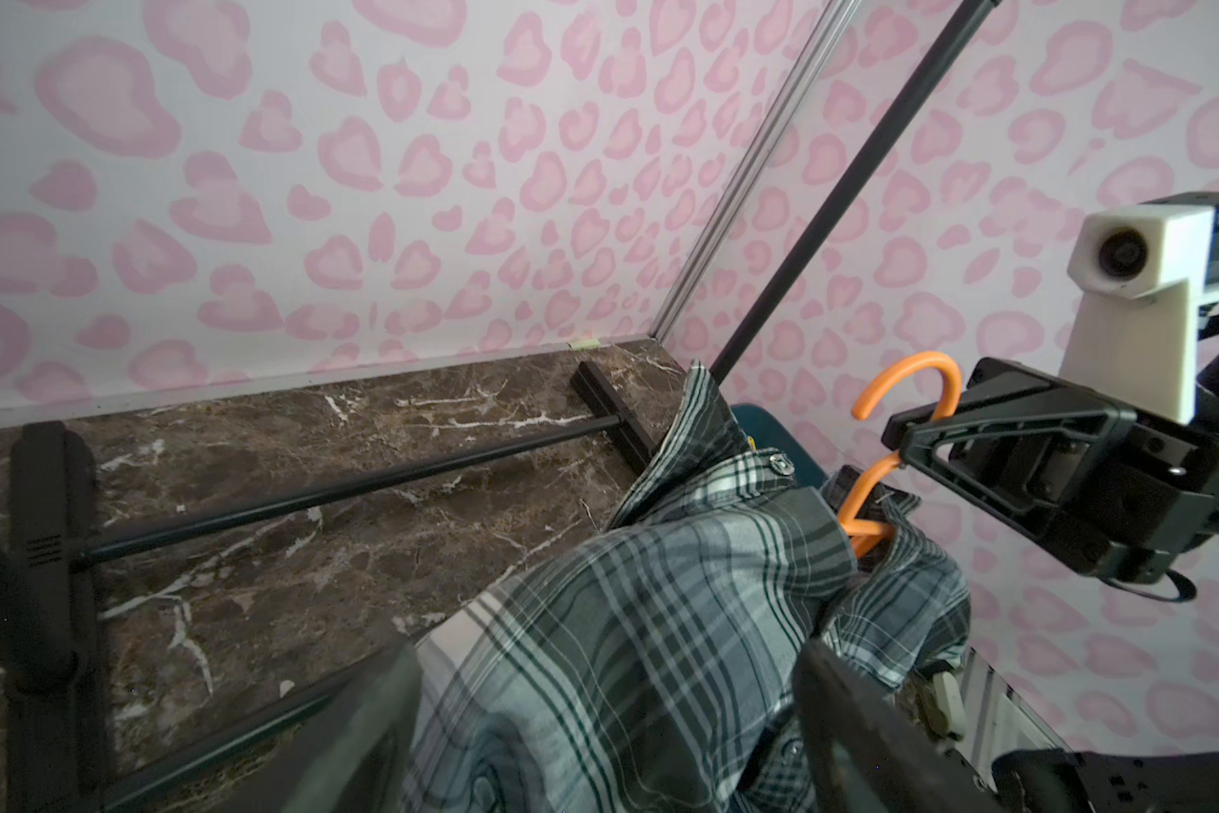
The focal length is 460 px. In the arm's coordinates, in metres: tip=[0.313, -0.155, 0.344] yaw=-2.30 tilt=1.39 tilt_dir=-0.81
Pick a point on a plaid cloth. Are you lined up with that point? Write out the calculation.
Plaid cloth: at (605, 678)
Where the gripper would land if lowered vertically: below the picture
Gap right in the picture ≈ 0.037 m
Gap up in the picture ≈ 0.035 m
Picture right, in the arm's axes = (cos(yaw), sin(yaw)) = (cos(-2.30), sin(-2.30)) = (-0.666, -0.746)
Picture up, in the arm's axes = (-sin(yaw), cos(yaw)) = (0.746, -0.666)
Move = gap right × picture right + gap up × picture up = 0.037 × (-0.666, -0.746) + 0.035 × (0.746, -0.666) = (0.001, -0.051) m
Goal = tip + move = (0.313, -0.155) + (0.001, -0.051) = (0.314, -0.206) m
Length of the move = √(0.001² + (-0.051)²) = 0.051 m
Lined up (within 0.02 m)? 0.051 ≥ 0.02, so no
